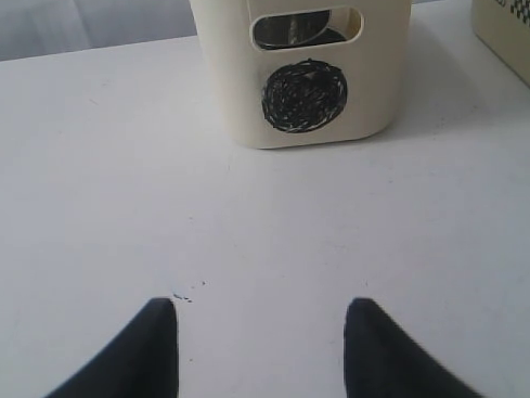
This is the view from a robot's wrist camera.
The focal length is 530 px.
Depth aside, aligning with the circle bin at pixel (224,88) needs a move of 2.3 cm to the left and 0.7 cm up.
To be level with the circle bin, the gripper must still advance 29.5 cm.
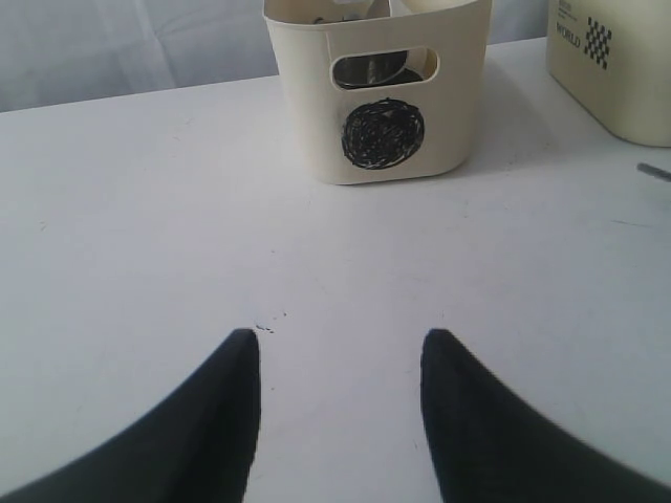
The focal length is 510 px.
Depth aside, aligning with the circle bin at pixel (383,130) needs a move of 3.7 cm to the right and 0.1 cm up.
To be level with the circle bin at pixel (383,130), the gripper must still advance 30.7 cm.
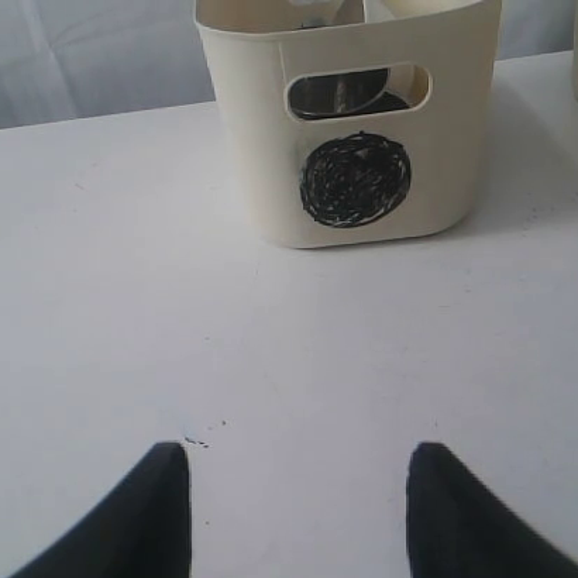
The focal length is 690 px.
Depth aside, aligning with the circle bin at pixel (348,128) needs a move of 2.9 cm to the right and 3.2 cm up.
To be level with the circle bin, the gripper must still advance 27.1 cm.
